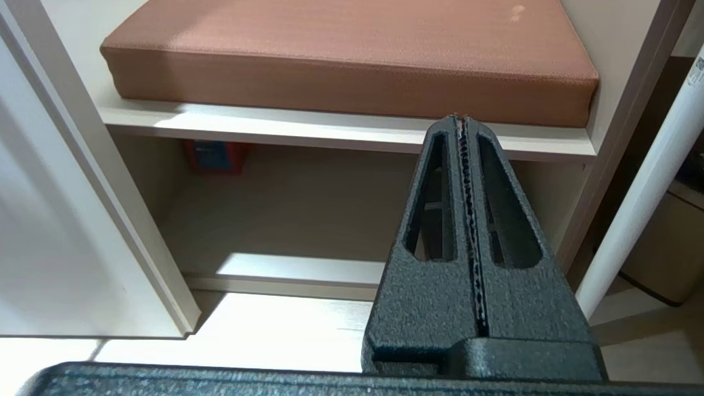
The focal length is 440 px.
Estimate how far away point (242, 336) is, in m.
0.81
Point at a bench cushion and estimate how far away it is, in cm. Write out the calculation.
Pixel: (353, 24)
Edges: (126, 19), (584, 48)
Apparent size = √((584 - 126)² + (48 - 19)²) = 459 px
Real size ≈ 67.0 cm
Depth = focal length × real size / apparent size = 440 × 67.0 / 459 = 64.2 cm
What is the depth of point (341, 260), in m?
0.88
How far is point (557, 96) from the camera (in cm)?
60.8
